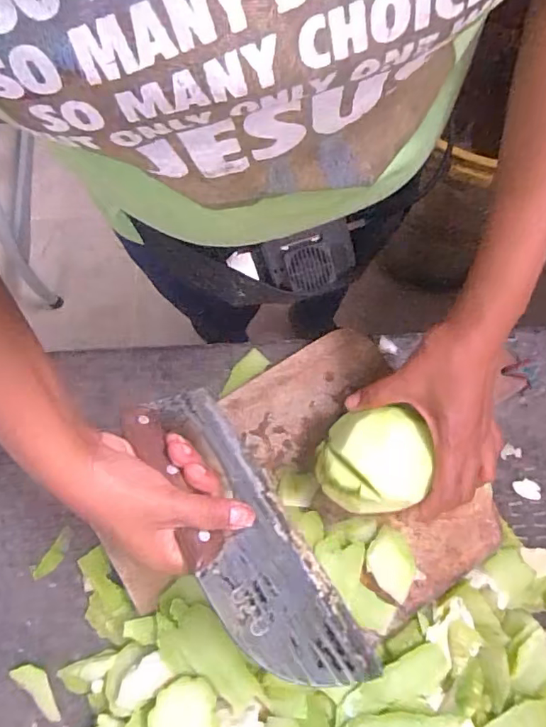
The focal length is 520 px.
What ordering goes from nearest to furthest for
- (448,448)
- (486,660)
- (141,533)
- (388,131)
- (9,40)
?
(9,40) → (388,131) → (141,533) → (448,448) → (486,660)

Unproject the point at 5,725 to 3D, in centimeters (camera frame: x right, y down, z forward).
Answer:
(-21.5, 29.1, 42.0)

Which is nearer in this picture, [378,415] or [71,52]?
[71,52]

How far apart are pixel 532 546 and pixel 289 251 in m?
0.337

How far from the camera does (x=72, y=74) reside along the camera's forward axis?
6.05 inches

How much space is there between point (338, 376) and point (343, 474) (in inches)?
4.75

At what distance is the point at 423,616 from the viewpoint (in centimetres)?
42.6

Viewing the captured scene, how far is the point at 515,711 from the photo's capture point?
1.318ft

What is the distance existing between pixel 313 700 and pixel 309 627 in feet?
0.358

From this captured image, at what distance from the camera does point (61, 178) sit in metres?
1.314

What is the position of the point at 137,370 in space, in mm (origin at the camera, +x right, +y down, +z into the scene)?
(-133, 7, 515)

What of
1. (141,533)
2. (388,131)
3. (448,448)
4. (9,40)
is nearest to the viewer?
(9,40)

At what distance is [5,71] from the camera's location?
15.1 cm

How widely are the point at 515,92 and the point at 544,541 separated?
0.365 meters

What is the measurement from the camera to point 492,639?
42.0 cm

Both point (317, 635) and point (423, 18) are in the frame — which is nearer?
point (423, 18)

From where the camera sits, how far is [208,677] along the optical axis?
1.285 feet

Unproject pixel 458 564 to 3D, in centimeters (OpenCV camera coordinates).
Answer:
(15.1, 16.4, 42.7)

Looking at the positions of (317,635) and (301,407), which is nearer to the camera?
(317,635)

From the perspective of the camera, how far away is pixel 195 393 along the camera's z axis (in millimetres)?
415

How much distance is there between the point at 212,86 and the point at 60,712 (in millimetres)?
471

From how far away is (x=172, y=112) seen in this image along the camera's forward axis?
0.174 metres

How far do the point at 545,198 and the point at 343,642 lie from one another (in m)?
0.295
